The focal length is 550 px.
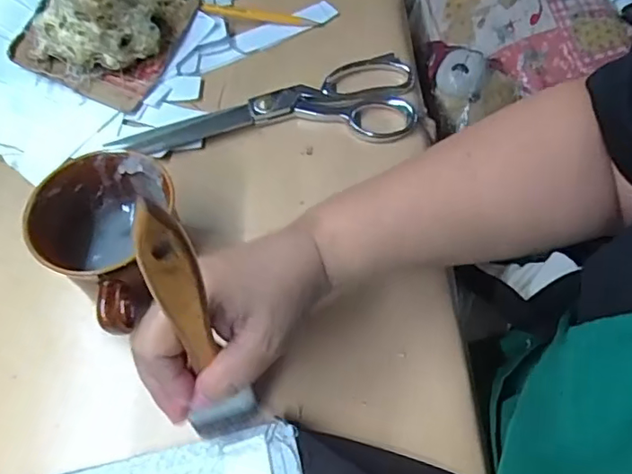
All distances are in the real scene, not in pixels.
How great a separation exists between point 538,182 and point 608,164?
34 mm

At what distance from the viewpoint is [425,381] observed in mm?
330

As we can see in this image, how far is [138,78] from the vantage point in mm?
452

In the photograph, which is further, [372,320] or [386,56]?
[386,56]

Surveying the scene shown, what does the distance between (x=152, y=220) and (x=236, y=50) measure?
32.2cm

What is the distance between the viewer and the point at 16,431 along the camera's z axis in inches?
12.85

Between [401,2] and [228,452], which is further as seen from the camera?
[401,2]

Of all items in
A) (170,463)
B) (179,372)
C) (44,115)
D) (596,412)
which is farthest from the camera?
(44,115)

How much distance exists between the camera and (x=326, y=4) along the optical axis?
1.618ft

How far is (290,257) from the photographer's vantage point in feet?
0.915

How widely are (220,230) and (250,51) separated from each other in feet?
0.594

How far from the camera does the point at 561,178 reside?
0.908 feet

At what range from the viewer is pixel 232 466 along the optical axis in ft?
1.015

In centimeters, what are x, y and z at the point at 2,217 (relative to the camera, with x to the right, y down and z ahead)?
(-22.9, -1.4, 40.4)

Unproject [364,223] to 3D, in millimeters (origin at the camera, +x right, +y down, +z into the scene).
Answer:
(25, -7, 283)

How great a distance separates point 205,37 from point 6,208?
21.4 cm

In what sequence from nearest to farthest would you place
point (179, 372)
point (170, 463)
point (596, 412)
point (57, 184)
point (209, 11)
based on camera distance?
1. point (596, 412)
2. point (179, 372)
3. point (170, 463)
4. point (57, 184)
5. point (209, 11)

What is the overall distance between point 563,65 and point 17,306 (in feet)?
1.586

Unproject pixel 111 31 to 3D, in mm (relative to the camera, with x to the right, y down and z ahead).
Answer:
(-157, -157, 423)

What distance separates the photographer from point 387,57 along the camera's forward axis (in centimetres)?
45.1

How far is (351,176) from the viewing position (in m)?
0.411

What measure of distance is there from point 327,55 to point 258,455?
0.337 m

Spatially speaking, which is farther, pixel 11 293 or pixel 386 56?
pixel 386 56
